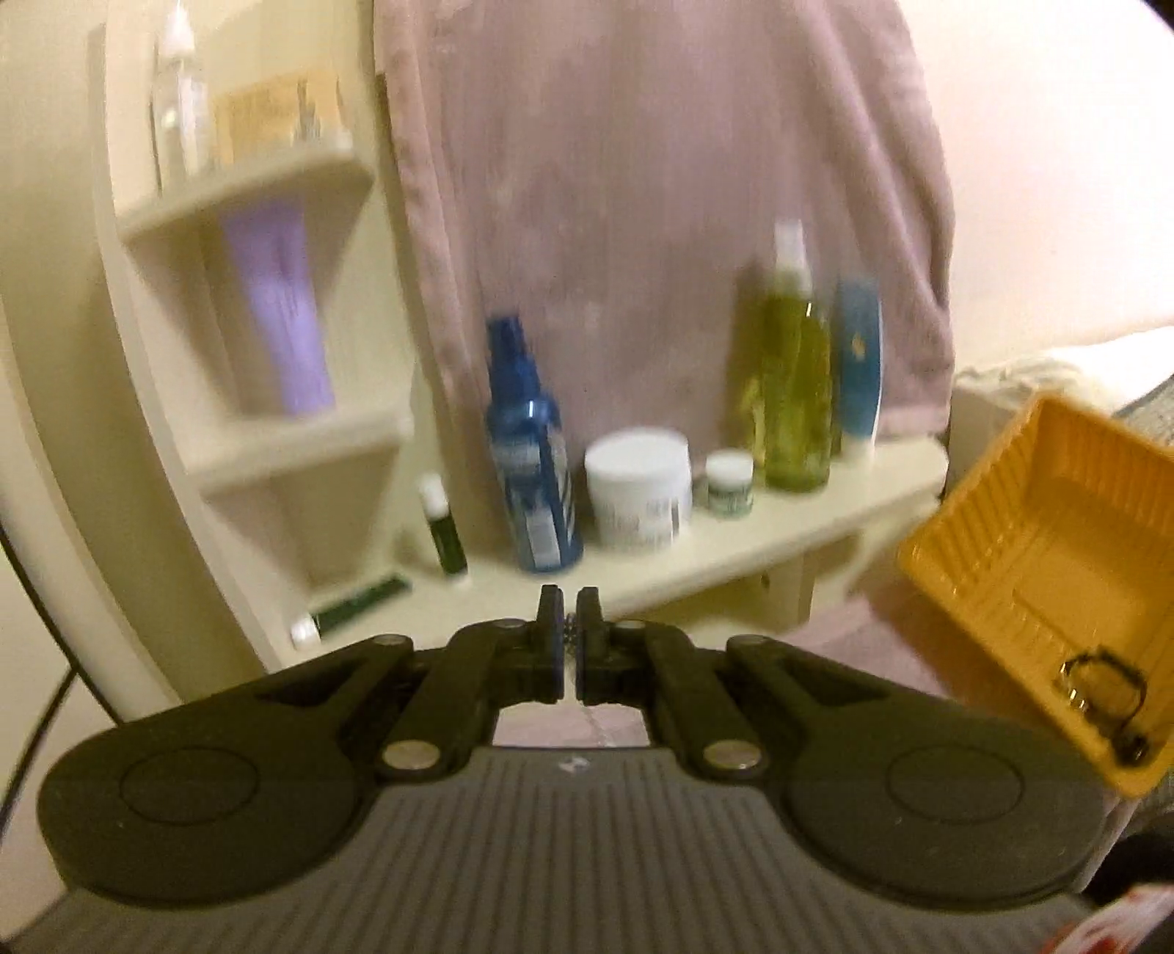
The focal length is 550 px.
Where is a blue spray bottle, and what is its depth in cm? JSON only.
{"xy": [523, 422], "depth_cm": 28.8}
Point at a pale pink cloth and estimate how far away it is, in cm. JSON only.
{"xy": [601, 164], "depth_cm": 28.3}
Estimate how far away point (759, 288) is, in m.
0.337
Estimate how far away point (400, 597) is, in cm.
32.4
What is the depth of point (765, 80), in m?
0.280
